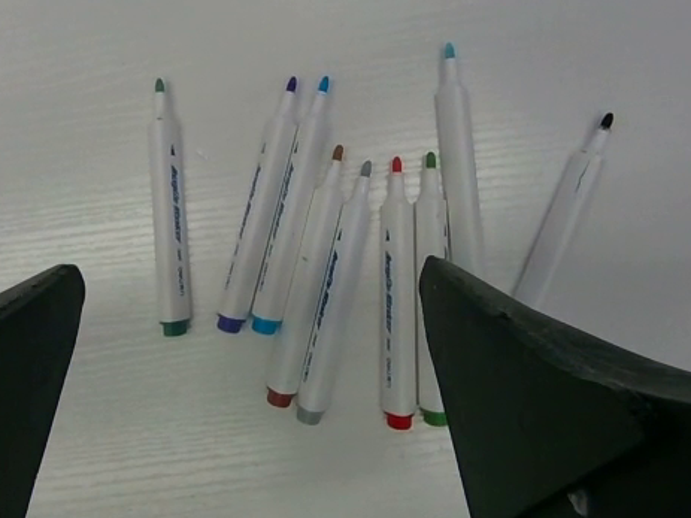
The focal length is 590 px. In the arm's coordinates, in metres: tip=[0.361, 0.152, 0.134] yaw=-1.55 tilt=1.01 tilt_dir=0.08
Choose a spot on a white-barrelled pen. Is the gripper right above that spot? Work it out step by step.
White-barrelled pen: pixel (581, 178)
Going straight down, the gripper lands at: (280, 279)
Offset right in the image ≈ 0.125 m
Offset up in the image ≈ 0.039 m
Image right, in the arm's axes = (cos(yaw), sin(yaw)) = (cos(-1.55), sin(-1.55)) = (0.021, -1.000)
Image up, in the arm's axes = (-sin(yaw), cos(yaw)) = (1.000, 0.021)
Move = offset right × image right + offset up × image up = 0.125 × (0.021, -1.000) + 0.039 × (1.000, 0.021) = (0.042, -0.124) m
Target = tip + move = (0.361, 0.152) + (0.042, -0.124) = (0.403, 0.028) m
Length of the move = √(0.042² + (-0.124)²) = 0.131 m
Lined up (within 0.02 m)? 0.131 ≥ 0.02, so no
